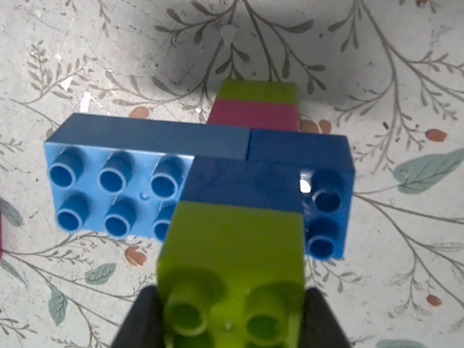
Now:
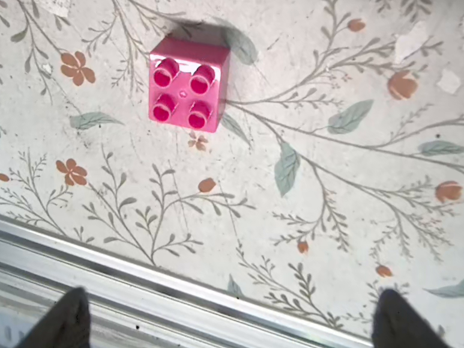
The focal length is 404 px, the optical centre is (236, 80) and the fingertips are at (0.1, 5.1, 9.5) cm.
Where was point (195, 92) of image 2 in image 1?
out of view
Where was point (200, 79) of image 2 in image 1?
out of view
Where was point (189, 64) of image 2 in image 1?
out of view
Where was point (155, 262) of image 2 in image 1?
out of view
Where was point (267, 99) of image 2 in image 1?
[35, 253]
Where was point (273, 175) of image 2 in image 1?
[47, 309]
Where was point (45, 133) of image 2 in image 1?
out of view
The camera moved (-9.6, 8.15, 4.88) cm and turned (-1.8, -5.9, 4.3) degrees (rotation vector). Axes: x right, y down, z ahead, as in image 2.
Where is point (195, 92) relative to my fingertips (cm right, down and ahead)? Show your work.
Match in image 1: out of view, so can't triangulate
Depth ≈ 16.8 cm
Right of the camera = (x − centre x) × depth ÷ focal length = (195 − 236) × 16.8 ÷ 404 = -1.7 cm
Down from the camera = (y − centre y) × depth ÷ focal length = (92 − 80) × 16.8 ÷ 404 = 0.5 cm
Offset = (right, down, depth) − fingertips = (-1.7, 0.5, 16.8) − (0.1, 5.1, 9.5) = (-1.8, -4.6, 7.3) cm
Is that point where the fingertips would close? no
